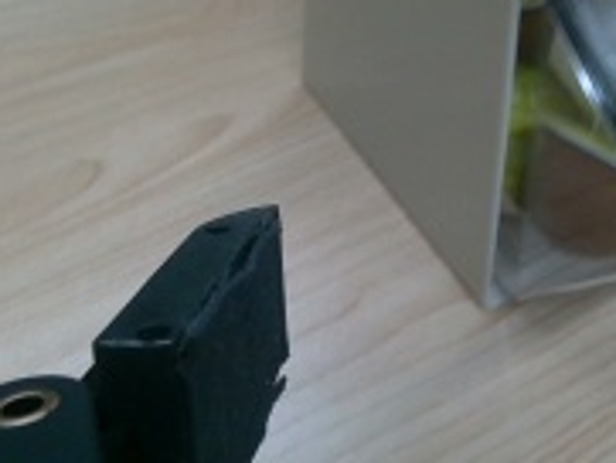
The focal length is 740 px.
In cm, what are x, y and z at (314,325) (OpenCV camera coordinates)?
(0.3, 3.0, 24.2)

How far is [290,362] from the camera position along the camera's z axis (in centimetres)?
23.4

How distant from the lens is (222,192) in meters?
0.271

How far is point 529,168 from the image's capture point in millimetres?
209

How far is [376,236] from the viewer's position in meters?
0.263

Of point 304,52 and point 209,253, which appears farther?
point 304,52

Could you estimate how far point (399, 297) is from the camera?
248 mm

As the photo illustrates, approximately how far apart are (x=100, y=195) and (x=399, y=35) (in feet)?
0.385

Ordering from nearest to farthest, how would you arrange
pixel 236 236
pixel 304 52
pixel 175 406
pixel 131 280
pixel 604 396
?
pixel 175 406
pixel 236 236
pixel 604 396
pixel 131 280
pixel 304 52

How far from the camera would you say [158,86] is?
0.987 ft

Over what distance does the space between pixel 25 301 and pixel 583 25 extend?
0.182 m

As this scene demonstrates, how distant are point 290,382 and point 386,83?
0.101 metres

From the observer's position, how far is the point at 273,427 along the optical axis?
22.1 centimetres

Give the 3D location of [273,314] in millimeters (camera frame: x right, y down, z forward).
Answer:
(-4, 11, 96)

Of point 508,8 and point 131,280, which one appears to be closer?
point 508,8

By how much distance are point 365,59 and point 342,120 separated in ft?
0.130

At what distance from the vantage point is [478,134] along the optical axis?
0.208 metres

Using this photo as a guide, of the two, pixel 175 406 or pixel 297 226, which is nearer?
pixel 175 406

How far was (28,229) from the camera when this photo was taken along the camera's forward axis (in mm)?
258

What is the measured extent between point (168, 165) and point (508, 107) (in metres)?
0.133

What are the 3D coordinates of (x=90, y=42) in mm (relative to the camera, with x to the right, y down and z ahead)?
(-85, -76, 313)

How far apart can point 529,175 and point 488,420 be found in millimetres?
76

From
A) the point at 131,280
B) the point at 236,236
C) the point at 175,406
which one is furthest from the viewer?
the point at 131,280
